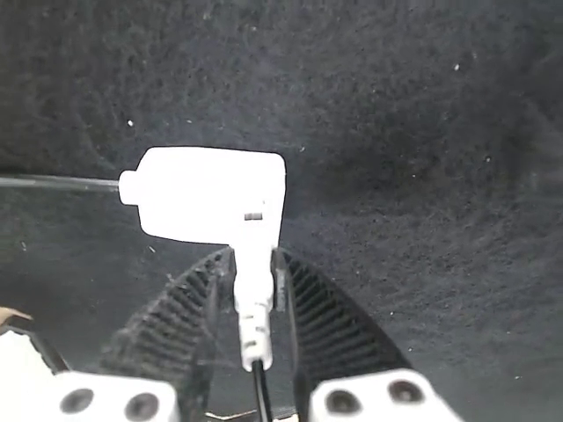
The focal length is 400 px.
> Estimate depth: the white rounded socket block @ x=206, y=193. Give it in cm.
roughly 13.1 cm
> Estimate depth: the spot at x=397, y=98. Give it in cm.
roughly 12.0 cm
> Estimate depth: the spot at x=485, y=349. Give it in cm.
roughly 20.5 cm
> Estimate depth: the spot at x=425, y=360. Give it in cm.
roughly 21.3 cm
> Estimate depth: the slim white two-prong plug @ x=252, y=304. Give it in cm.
roughly 12.0 cm
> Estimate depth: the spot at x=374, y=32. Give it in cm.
roughly 10.8 cm
